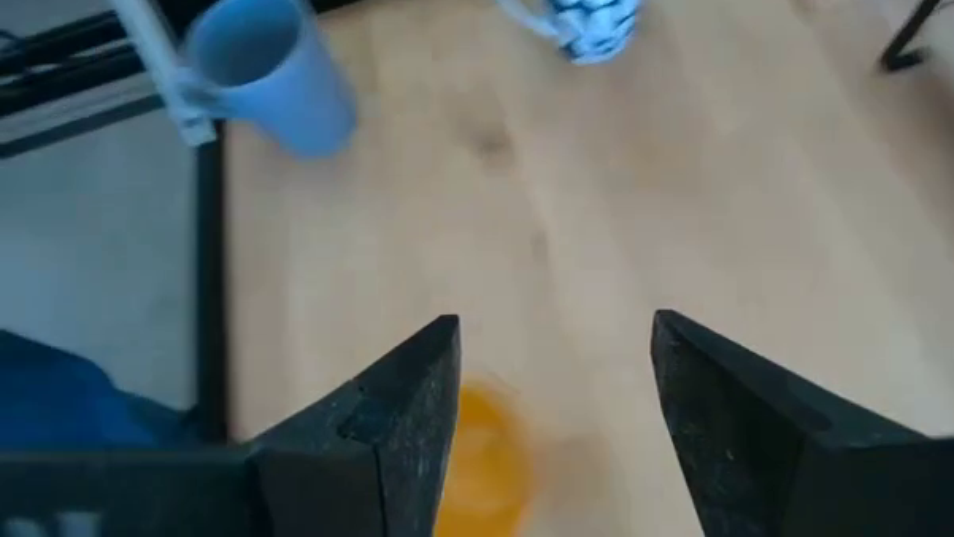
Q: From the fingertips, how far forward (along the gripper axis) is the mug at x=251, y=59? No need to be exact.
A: 31 centimeters.
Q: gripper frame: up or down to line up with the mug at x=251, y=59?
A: Up.
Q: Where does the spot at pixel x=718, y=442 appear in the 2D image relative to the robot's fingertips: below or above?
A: Below.
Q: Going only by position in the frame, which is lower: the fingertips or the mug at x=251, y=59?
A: The fingertips.
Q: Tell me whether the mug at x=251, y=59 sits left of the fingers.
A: yes
